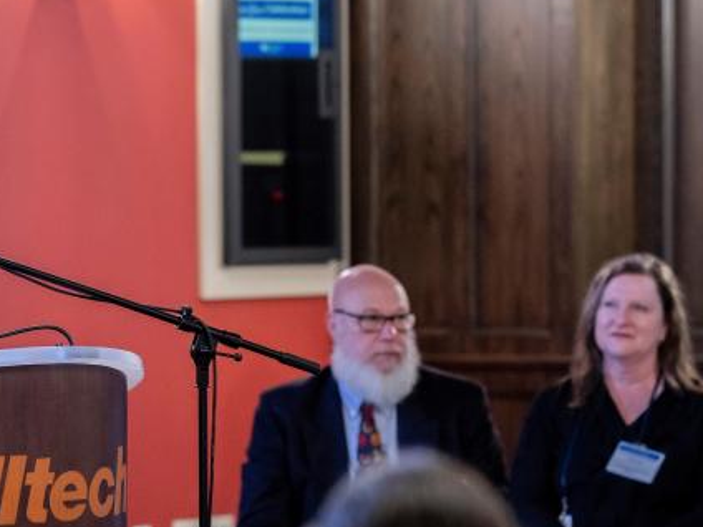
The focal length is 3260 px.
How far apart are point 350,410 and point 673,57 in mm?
3427

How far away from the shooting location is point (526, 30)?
1136cm

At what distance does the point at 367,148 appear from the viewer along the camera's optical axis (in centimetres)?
1162

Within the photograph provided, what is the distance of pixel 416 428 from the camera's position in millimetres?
8094

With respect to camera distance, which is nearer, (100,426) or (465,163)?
(100,426)

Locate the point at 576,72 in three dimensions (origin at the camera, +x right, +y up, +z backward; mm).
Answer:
(774, 660, -11241)

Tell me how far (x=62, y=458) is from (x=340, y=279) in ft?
12.6

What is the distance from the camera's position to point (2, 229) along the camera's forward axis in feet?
33.5

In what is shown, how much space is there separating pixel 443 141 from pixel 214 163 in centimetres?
93

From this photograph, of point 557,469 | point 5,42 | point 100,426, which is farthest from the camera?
point 5,42

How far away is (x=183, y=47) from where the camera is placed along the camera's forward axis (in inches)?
429

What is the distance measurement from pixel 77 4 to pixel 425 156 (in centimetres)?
162

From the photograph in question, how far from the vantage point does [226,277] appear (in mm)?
11076

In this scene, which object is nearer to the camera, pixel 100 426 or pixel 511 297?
pixel 100 426

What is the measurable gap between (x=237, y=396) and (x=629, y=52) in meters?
1.83

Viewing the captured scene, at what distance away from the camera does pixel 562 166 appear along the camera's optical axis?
11.3 meters

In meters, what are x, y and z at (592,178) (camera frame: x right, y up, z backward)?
(0.84, 0.30, -11.37)

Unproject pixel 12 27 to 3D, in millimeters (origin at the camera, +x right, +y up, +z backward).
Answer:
(-1072, 747, -10290)

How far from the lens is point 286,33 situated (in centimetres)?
1125

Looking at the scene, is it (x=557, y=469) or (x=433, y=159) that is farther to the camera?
(x=433, y=159)

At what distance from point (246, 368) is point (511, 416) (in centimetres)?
99

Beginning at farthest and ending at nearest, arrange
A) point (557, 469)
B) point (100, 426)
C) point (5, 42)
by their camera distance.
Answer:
1. point (5, 42)
2. point (557, 469)
3. point (100, 426)

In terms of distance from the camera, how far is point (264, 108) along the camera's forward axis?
11.2 m
